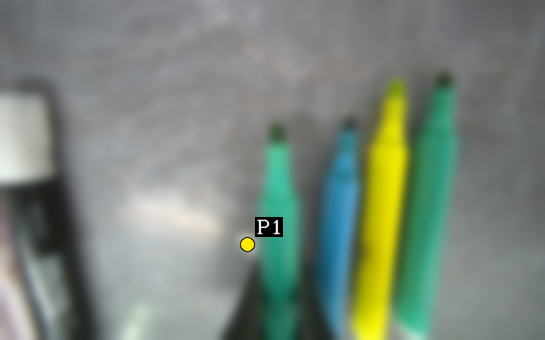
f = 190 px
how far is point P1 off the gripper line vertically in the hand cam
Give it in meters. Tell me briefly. Estimate: 0.008 m up.
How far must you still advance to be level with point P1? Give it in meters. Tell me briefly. Approximately 0.009 m.
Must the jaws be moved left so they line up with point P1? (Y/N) Y
